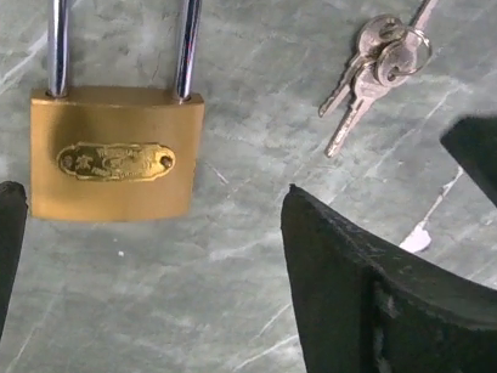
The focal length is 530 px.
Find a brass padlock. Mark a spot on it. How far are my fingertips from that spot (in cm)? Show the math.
Where the fingertips would meet: at (153, 193), depth ≈ 14.9 cm
Brass padlock: at (113, 134), depth ≈ 17.1 cm
Ahead = object depth - fingertip depth = 17.1 - 14.9 = 2.2 cm
Right of the fingertips ≈ -1.4 cm
Down from the fingertips ≈ -1.7 cm
Distance = sqrt(ahead^2 + right^2 + down^2) = sqrt(2.2^2 + (-1.4)^2 + (-1.7)^2) = 3.1 cm
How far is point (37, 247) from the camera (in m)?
0.204
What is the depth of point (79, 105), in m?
0.164
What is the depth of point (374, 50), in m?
0.190
